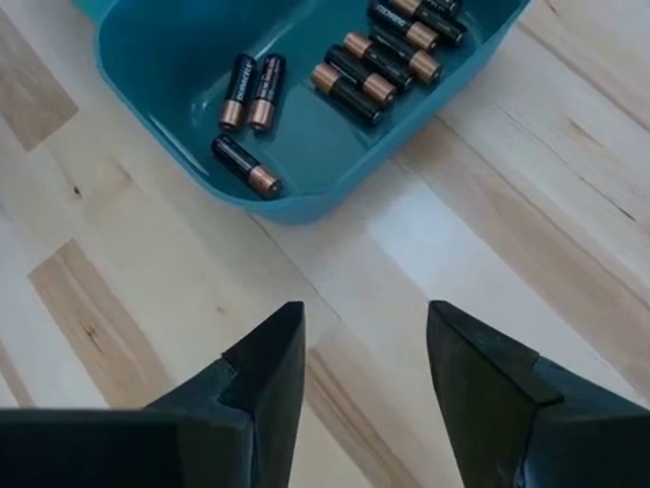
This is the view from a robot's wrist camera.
With respect to the gripper tips, the lateral displacement of the blue bin @ <169, 41> is 10 centimetres left.
Getting the fingertips onto the dark Duracell battery @ <229, 153> requires moving 7 centimetres left, 2 centimetres up and 17 centimetres forward.
Projected onto the approach axis, the distance from the fingertips to the copper-topped battery @ <416, 38> comes to 19 centimetres.
The lateral shift required before the jaws line up with the copper-topped battery @ <416, 38> is 4 centimetres right.
To be level with the blue bin @ <169, 41>, the gripper must still advance 17 centimetres.
